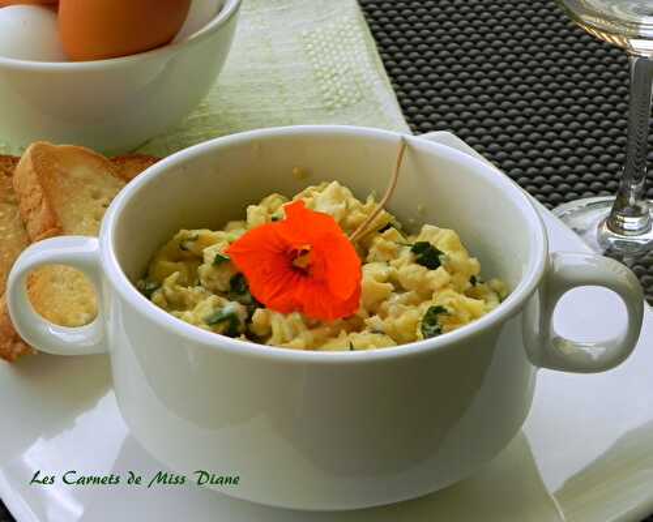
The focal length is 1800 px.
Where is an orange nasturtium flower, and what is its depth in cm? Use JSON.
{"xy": [301, 265], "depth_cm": 46.2}
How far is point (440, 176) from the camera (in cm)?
50.4
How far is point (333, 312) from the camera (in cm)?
44.9
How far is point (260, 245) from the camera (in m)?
0.46
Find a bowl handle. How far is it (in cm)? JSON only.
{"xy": [549, 299], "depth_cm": 46.0}
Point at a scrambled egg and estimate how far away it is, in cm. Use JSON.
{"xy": [388, 281], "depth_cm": 46.7}
